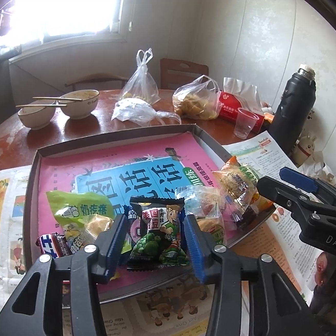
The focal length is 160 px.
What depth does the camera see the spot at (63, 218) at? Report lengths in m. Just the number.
0.115

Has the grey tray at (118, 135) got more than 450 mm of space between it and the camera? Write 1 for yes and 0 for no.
0

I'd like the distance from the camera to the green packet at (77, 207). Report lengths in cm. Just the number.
13.3

